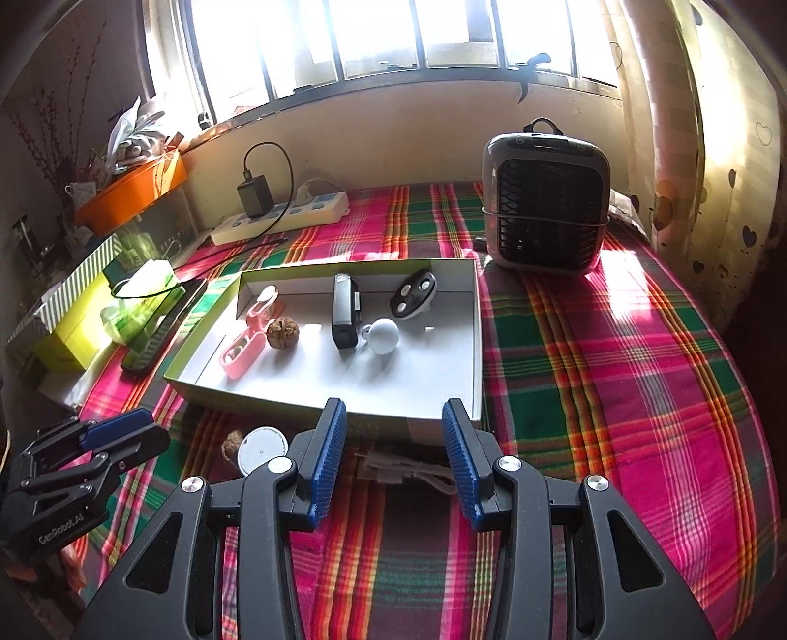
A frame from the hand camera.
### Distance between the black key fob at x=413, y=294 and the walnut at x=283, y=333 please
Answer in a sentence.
The walnut lies at a distance from the black key fob of about 4.3in.

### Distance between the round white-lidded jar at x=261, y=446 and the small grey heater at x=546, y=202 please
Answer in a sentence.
The small grey heater lies at a distance from the round white-lidded jar of about 10.8in.

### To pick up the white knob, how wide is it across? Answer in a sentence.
A gripper closing on the white knob needs an opening of about 1.0in.

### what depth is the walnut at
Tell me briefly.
The photo places the walnut at a depth of 9.1in.

